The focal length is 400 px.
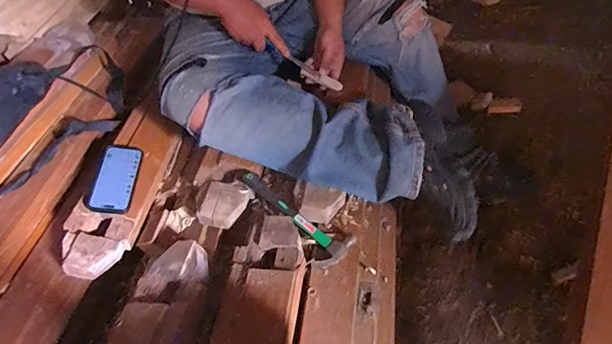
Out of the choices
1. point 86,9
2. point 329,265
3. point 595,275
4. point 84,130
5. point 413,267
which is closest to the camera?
point 595,275

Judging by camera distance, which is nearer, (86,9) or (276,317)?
(276,317)

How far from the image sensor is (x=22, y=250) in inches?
31.92

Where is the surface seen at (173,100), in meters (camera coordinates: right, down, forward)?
(-0.271, -0.146, 0.821)

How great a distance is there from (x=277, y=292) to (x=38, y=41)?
39.22 inches

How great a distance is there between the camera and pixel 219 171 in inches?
35.02

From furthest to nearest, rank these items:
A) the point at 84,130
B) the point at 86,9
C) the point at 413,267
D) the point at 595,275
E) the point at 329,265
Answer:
1. the point at 86,9
2. the point at 413,267
3. the point at 84,130
4. the point at 329,265
5. the point at 595,275

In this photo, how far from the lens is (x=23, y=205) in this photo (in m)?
0.834

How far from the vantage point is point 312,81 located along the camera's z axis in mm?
996

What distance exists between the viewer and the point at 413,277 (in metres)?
1.088

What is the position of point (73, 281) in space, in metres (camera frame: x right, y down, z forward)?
(-0.453, 0.214, 0.784)

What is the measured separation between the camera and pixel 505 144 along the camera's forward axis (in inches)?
56.15

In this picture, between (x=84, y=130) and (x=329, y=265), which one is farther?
(x=84, y=130)

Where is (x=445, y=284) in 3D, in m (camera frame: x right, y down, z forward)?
(0.370, 0.299, 1.068)

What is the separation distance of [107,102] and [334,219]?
2.257 feet

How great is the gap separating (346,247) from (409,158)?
8.21 inches

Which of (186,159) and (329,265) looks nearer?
(329,265)

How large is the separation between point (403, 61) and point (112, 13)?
98.0cm

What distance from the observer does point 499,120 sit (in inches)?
58.63

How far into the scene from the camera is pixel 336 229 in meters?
0.800

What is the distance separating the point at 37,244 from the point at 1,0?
0.619 m

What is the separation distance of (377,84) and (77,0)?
96.8cm

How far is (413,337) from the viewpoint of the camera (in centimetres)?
98.8
